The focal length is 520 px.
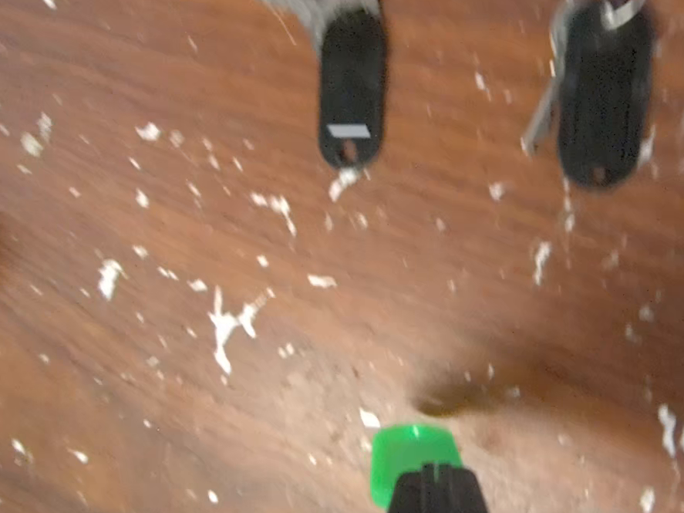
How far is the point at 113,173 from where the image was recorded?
22.2cm

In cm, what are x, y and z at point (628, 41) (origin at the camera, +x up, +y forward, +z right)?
(5.6, 13.1, 8.0)

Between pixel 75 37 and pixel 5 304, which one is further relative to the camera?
pixel 5 304

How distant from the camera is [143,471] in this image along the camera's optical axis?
21.7 centimetres

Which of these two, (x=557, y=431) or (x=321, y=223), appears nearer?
(x=557, y=431)

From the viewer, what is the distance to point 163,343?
0.694 feet

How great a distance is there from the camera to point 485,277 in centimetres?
15.4

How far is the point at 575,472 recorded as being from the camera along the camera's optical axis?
144mm

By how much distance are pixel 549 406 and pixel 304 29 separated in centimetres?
13.9

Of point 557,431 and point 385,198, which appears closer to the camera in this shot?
point 557,431

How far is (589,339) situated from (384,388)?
65mm

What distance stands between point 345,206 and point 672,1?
0.112m

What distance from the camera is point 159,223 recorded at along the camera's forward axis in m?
0.211

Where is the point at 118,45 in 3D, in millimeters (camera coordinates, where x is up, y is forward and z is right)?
(82, 220, -90)

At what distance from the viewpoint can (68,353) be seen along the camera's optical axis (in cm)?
23.5

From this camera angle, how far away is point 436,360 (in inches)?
6.36

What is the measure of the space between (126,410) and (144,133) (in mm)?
101

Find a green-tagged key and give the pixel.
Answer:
(412, 449)
